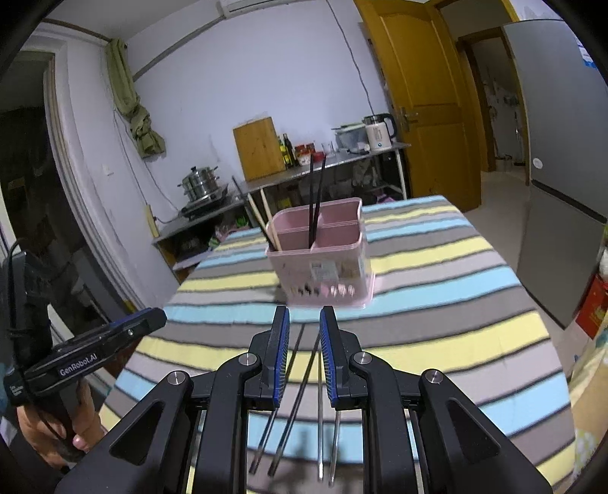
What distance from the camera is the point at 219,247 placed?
749mm

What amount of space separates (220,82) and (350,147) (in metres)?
1.136

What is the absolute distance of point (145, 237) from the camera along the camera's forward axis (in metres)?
1.293

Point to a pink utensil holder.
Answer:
[321,262]

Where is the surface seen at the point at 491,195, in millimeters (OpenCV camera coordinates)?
(2006, -634, 1831)

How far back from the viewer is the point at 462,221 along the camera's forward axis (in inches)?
16.90

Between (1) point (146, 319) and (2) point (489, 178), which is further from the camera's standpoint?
(2) point (489, 178)

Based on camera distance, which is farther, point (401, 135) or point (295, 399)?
point (401, 135)

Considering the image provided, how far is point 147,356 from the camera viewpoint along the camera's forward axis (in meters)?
0.377

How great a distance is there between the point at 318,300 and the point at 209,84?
185.4 cm

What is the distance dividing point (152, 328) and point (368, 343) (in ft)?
0.831

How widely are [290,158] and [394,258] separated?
1.457m

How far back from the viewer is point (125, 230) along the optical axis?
1.110 m

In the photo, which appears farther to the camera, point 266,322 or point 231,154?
point 231,154

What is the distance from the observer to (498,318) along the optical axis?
0.725 ft

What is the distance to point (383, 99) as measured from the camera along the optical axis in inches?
60.39

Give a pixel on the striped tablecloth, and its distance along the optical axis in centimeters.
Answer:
(456, 304), 27.5 centimeters

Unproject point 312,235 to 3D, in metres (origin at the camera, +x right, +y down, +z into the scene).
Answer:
(0.014, -0.029, 0.342)

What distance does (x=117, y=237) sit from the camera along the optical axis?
1038 millimetres
